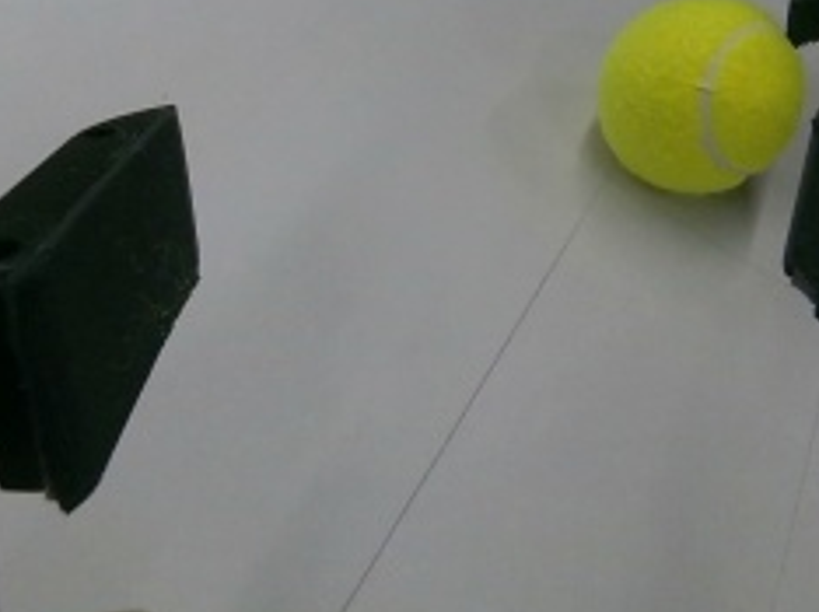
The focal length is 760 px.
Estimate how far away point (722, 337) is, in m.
0.241
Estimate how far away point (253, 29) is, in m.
0.274
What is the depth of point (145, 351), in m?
0.087
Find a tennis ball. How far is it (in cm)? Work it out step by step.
Position in the image: (705, 71)
Opposite edges: (600, 92), (803, 92)
Size in pixels = 803 − 600 = 203 px
Physical size ≈ 6.3 cm
Distance = focal length × physical size ÷ size in pixels = 760 × 6.3 ÷ 203 = 23.6 cm
